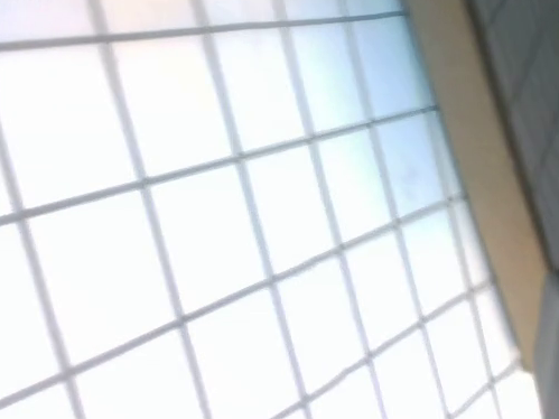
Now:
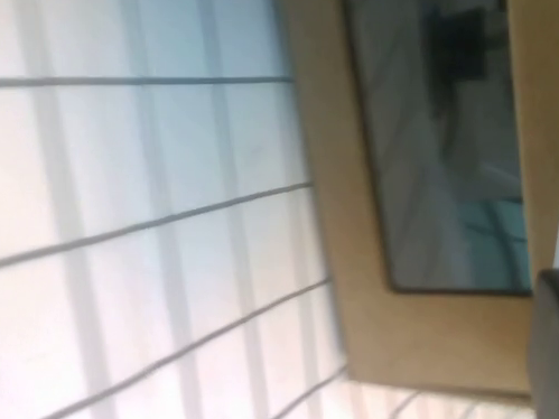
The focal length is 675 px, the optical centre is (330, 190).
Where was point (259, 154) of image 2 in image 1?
[412, 178]
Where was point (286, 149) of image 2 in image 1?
[436, 169]
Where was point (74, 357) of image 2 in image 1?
[289, 371]
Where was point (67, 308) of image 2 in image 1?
[277, 332]
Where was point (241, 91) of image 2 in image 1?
[388, 127]
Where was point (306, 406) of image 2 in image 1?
[494, 398]
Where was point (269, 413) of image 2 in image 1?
[459, 407]
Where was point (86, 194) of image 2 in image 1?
[277, 239]
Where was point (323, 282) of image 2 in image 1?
[492, 284]
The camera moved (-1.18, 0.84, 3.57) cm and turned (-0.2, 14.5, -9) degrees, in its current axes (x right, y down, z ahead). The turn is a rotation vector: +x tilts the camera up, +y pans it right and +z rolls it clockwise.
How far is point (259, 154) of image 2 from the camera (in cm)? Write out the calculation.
Same point in image 1: (412, 178)
Lens distortion: small
With the camera's turn undone = (412, 178) rotated by (0.2, -14.5, 9) degrees = (242, 175)
Shift in y = 175 − 154 = 21 px
Pixels from centre = 175 − 190 = -15 px
Depth = (focal length × move down − pixels from centre × move ahead) / shift = (675 × 0.84 − (-15) × 3.57) / 21 = (567 − (-53.55)) / 21 = 620.55 / 21 = 29.5 cm
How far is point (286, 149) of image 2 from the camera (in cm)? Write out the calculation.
Same point in image 1: (436, 169)
Lens distortion: small
With the camera's turn undone = (436, 169) rotated by (0.2, -14.5, 9) degrees = (267, 170)
Shift in y = 170 − 149 = 21 px
Pixels from centre = 170 − 190 = -20 px
Depth = (focal length × move down − pixels from centre × move ahead) / shift = (675 × 0.84 − (-20) × 3.57) / 21 = (567 − (-71.4)) / 21 = 638.4 / 21 = 30.4 cm
